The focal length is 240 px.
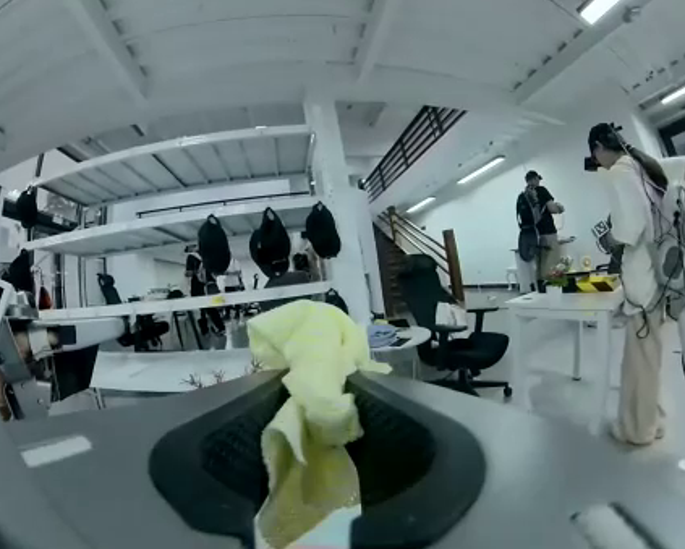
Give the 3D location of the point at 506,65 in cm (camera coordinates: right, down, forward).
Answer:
(193.4, -228.8, 193.0)

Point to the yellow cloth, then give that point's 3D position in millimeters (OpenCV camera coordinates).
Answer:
[310, 395], at (-12, 47, 91)

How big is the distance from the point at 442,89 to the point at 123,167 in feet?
10.014

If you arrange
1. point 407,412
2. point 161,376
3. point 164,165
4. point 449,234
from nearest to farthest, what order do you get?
1. point 407,412
2. point 161,376
3. point 164,165
4. point 449,234

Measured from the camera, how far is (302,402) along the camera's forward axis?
0.089 m

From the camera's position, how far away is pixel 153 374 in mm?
1089

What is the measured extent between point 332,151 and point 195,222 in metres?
1.125

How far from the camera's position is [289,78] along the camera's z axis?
1748 millimetres

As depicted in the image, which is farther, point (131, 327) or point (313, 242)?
point (131, 327)

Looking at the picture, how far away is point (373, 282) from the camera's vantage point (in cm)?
379.1

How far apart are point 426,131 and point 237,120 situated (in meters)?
3.529

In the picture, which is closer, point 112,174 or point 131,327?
point 112,174

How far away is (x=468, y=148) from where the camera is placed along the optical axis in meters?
3.988

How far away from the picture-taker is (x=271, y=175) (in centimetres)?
174.7

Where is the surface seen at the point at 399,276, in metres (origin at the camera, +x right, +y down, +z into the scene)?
(0.425, 0.016, 1.830)

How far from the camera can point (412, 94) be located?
6.855ft

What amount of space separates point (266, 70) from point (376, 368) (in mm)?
2519

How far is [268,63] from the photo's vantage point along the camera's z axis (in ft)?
5.470
